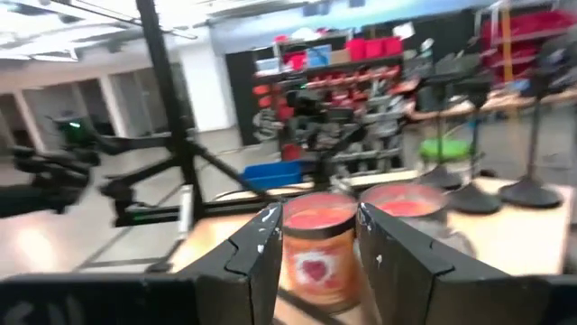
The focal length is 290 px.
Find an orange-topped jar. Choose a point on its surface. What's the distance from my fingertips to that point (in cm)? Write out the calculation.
Where the fingertips would meet: pixel (318, 214), depth: about 10.9 cm
Orange-topped jar: pixel (319, 212), depth: about 27.8 cm
Ahead = object depth - fingertip depth = 27.8 - 10.9 = 16.9 cm
Right of the fingertips: about 1.8 cm
Down from the fingertips: about 2.7 cm
Total distance = sqrt(ahead^2 + right^2 + down^2) = sqrt(16.9^2 + 1.8^2 + 2.7^2) = 17.2 cm
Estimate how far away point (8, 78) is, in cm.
456.2
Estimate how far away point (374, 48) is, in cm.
229.2
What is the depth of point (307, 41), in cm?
383.1
